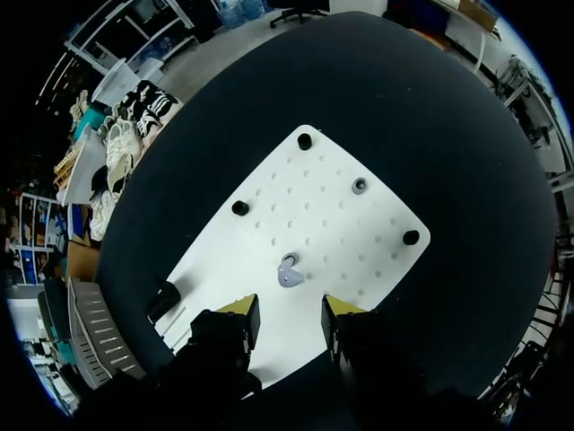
Tell me the distance from the viewpoint to the spot at (x=307, y=98).
=> 17.3cm
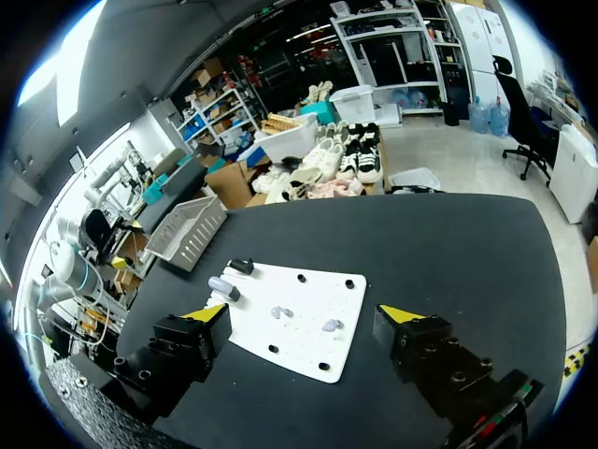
Tell me the distance from the viewpoint to the board at (x=308, y=282).
=> 30.7cm
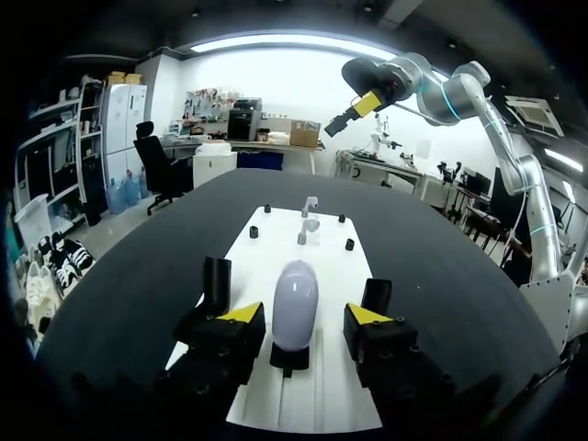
Tell me the distance from the viewpoint to the black stand at (x=288, y=359).
=> 8.7cm
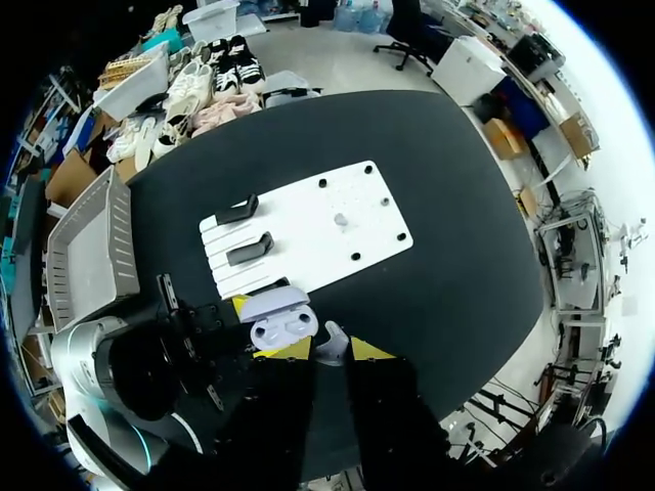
Tell me the distance from the viewpoint to the spot at (x=206, y=209).
=> 29.6cm
